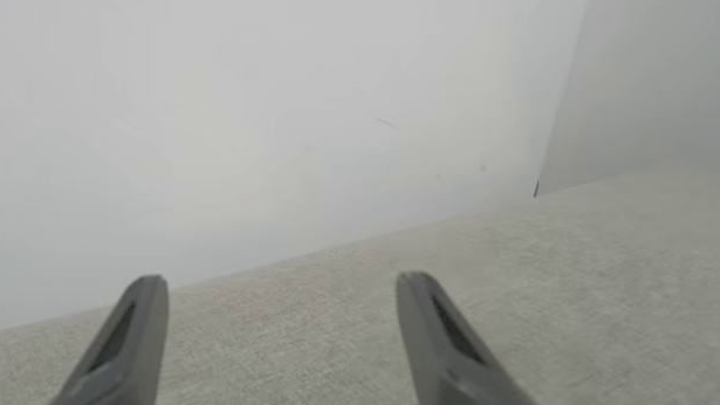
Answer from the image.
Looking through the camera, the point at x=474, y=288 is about 11.1 in away.
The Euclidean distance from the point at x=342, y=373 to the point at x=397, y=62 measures 12.4 in.
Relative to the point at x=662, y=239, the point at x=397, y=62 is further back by 4.8 in.
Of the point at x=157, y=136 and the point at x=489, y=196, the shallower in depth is the point at x=157, y=136.
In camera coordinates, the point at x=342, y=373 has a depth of 8.5 in.
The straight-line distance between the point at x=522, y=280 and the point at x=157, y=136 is 9.3 in.
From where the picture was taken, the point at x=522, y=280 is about 11.5 in away.
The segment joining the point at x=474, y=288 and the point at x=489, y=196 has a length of 13.7 in.
